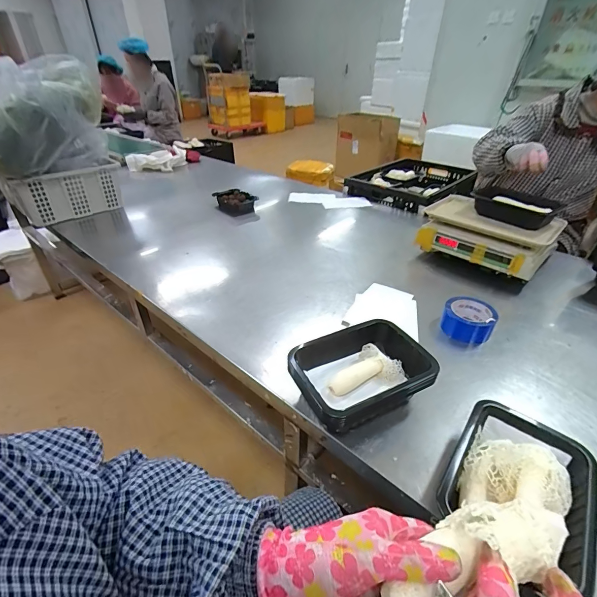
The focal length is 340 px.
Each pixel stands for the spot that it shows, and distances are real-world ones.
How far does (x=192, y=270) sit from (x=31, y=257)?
40.40 inches

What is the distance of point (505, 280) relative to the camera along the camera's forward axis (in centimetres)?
92.8

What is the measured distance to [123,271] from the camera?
4.285 ft

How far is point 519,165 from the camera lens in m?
0.958

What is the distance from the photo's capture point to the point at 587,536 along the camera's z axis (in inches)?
14.98

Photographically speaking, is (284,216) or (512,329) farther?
(284,216)

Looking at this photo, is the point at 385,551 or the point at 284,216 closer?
the point at 385,551

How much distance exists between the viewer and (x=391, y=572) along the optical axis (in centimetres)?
22.4

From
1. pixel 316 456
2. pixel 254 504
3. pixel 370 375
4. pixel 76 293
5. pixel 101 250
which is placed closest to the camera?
pixel 254 504

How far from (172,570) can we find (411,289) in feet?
2.876

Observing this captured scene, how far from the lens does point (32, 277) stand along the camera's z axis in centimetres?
170.9

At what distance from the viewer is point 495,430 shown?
515mm

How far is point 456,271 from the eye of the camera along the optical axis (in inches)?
37.98

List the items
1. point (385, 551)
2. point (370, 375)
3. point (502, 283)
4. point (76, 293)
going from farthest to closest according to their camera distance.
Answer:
point (76, 293) > point (502, 283) > point (370, 375) > point (385, 551)

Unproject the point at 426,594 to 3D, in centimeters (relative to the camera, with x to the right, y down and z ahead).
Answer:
(8.6, 19.8, 22.4)

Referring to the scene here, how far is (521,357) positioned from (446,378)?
0.649ft

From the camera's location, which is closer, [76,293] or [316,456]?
[316,456]

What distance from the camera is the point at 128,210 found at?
4.266 ft

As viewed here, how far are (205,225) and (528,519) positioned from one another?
4.036 ft

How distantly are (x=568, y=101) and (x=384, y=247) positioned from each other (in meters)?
0.820

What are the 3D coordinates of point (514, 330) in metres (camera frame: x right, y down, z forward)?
(0.504, 0.074, 0.784)

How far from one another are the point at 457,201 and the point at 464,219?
137 millimetres

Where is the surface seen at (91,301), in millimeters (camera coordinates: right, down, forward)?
(-1094, 15, 1773)
